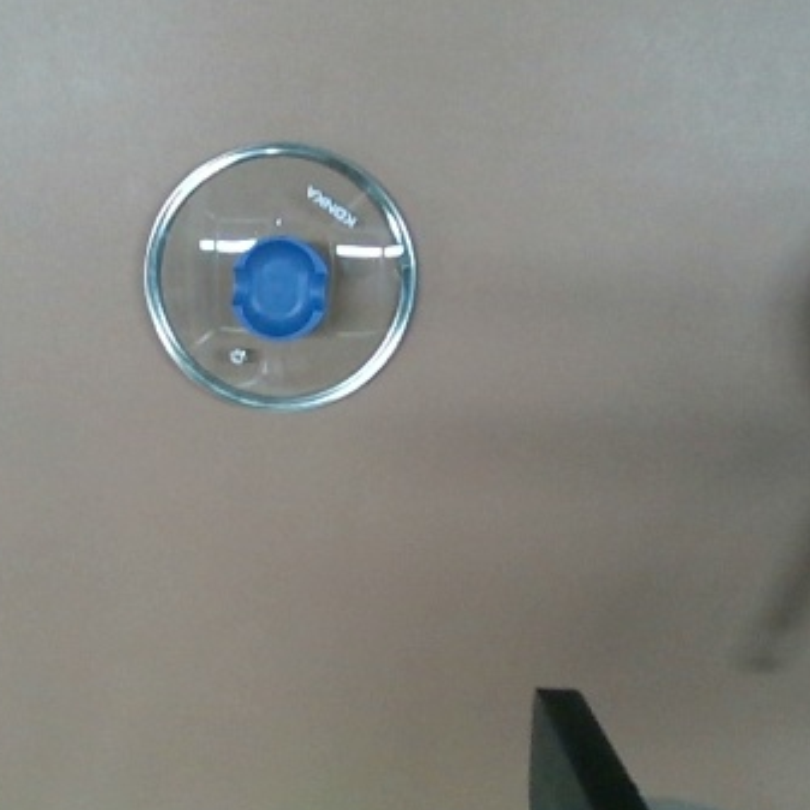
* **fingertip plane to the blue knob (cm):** 39
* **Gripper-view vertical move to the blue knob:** up
